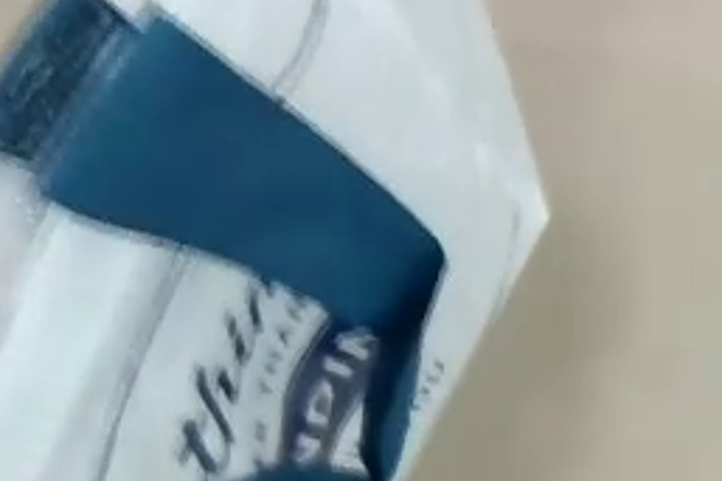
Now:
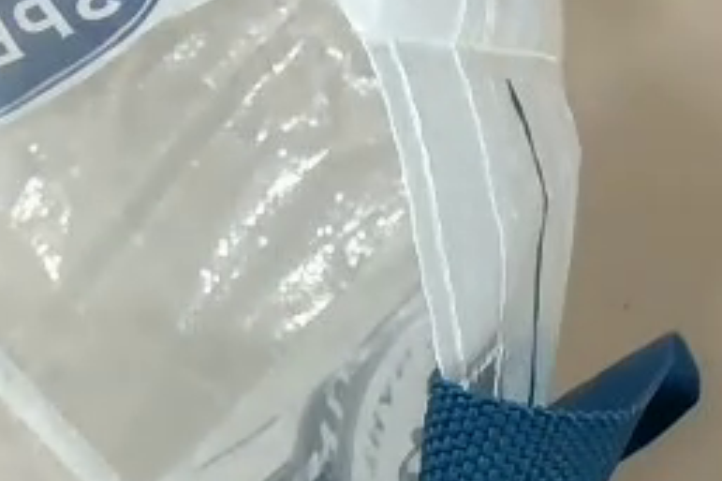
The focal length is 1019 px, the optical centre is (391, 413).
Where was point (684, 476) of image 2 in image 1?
out of view
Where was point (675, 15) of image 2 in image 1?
[592, 131]
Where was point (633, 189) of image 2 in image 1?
[603, 283]
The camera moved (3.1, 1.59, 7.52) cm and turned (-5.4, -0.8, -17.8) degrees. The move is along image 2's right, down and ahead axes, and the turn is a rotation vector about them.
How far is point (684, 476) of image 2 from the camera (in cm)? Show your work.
Same point in image 1: out of view, so can't triangulate
Depth: about 38.4 cm
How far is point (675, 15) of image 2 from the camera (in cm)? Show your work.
Same point in image 1: (592, 131)
Lens distortion: too large to triangulate
Depth: about 34.9 cm
